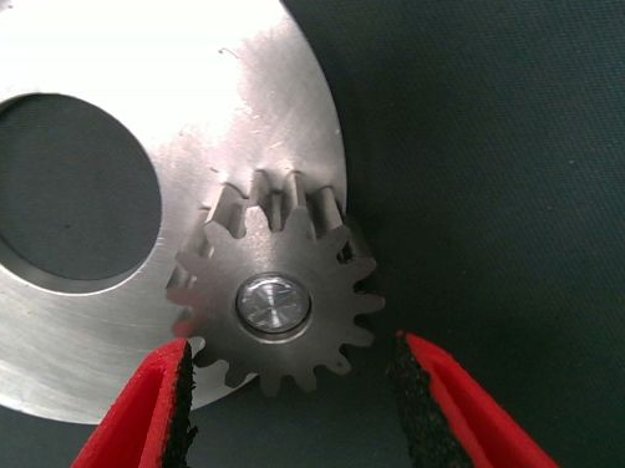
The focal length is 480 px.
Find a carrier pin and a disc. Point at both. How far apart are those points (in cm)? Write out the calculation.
Carrier pin: at (273, 303), depth: about 9.2 cm
Disc: at (159, 42), depth: about 10.0 cm
Gap across the image: about 5.8 cm
Depth gap = 10.0 - 9.2 = 0.8 cm
Total distance = sqrt(gap across the image^2 + depth gap^2) = sqrt(5.8^2 + 0.8^2) = 5.9 cm
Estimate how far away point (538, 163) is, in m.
0.11
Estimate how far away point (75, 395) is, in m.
0.14
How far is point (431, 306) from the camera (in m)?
0.13
